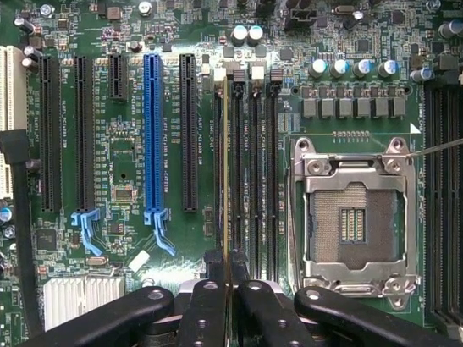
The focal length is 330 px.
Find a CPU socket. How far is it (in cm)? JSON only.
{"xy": [355, 216], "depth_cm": 19.6}
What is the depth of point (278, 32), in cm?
19.8
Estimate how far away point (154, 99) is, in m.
0.191
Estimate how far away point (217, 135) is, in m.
0.197
